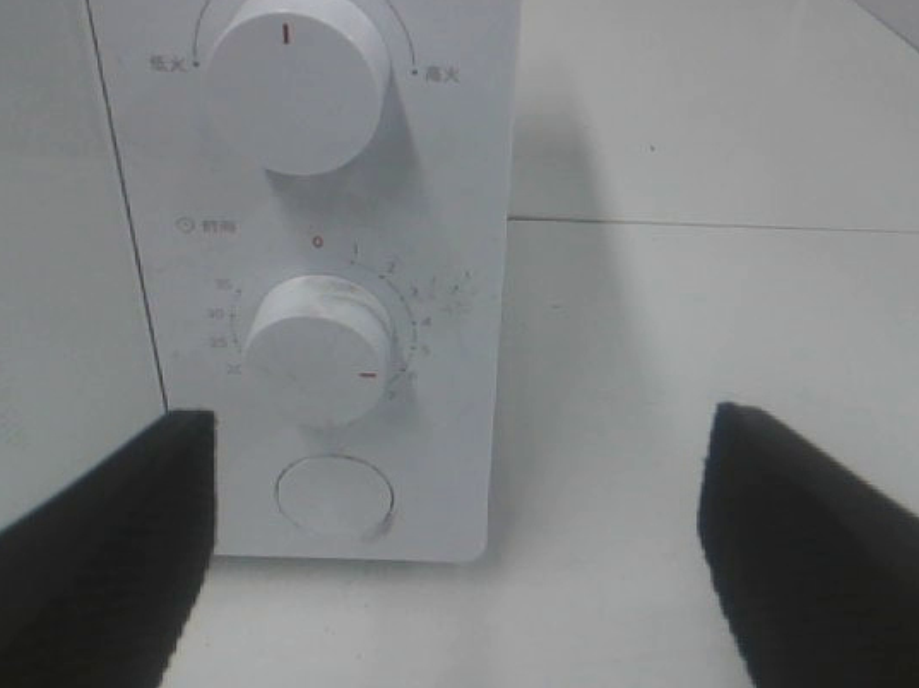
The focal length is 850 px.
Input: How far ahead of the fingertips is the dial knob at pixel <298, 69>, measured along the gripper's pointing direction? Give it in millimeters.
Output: 73mm
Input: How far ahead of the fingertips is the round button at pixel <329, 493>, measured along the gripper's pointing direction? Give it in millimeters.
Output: 114mm
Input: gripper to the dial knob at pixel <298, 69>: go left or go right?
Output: Left
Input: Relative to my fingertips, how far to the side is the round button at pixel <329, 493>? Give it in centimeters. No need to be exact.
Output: Left 4cm
